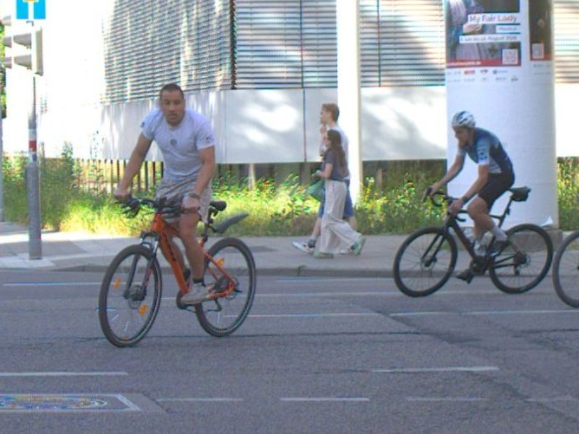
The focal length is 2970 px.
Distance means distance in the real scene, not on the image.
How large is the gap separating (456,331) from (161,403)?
19.6 ft

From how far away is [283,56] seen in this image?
47.1 metres

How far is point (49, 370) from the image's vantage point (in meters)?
19.0

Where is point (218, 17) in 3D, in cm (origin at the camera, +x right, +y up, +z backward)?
(-122, 343, -5145)

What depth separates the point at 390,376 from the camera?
18.6 m

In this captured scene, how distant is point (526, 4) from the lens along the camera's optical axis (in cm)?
3631

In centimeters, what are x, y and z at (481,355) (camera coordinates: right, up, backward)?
(127, -91, -1983)

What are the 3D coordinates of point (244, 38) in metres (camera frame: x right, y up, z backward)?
(-0.74, 2.91, -48.76)

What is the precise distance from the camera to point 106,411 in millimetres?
16281

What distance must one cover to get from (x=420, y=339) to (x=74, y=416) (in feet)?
19.1

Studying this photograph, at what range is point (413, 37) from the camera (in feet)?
156

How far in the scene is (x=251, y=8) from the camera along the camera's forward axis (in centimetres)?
4747

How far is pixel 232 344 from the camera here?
21137mm

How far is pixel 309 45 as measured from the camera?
47.2 m
